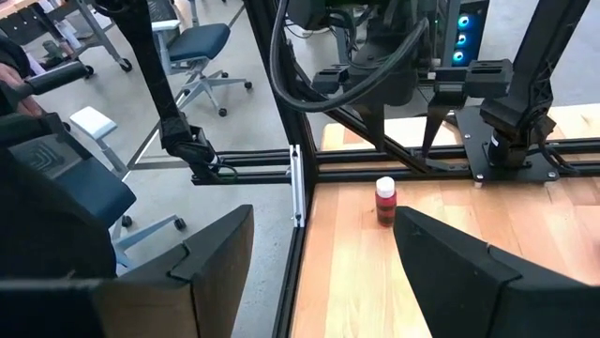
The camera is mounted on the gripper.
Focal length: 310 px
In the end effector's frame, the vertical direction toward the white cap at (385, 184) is down.
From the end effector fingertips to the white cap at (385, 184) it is 379 mm.
